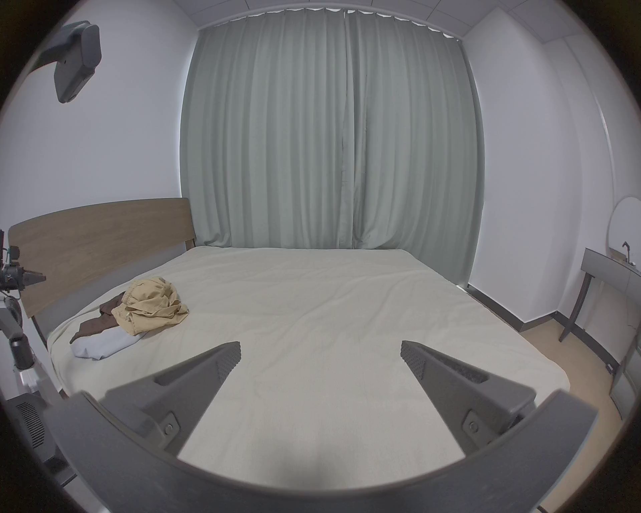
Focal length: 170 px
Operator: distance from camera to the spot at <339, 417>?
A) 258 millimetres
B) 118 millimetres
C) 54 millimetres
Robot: A
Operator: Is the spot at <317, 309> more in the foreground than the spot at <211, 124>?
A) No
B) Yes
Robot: B
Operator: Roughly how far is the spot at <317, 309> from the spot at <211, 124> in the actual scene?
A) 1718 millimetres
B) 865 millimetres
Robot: A
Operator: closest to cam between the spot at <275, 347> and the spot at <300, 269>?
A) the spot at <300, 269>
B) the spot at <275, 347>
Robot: B
